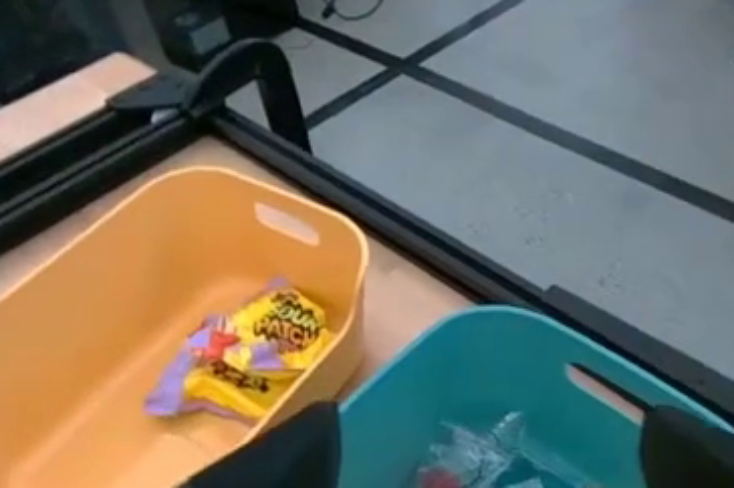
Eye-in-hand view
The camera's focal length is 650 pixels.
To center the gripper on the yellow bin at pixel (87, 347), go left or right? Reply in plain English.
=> Left, judging by the image.
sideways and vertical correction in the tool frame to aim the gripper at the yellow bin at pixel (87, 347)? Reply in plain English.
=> The gripper should go 192 mm left and 83 mm down.
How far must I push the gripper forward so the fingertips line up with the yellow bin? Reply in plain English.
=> The yellow bin is 219 mm ahead.
